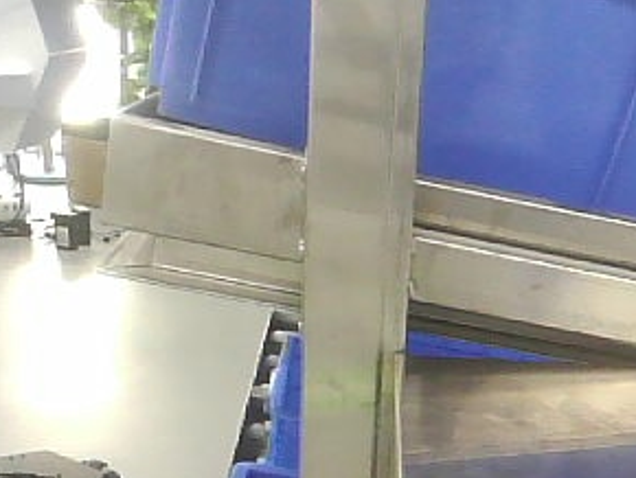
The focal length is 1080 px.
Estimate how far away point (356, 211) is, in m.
0.624
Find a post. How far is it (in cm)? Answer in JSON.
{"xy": [356, 222], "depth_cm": 62.6}
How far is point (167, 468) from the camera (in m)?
2.148
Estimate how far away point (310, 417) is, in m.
0.666
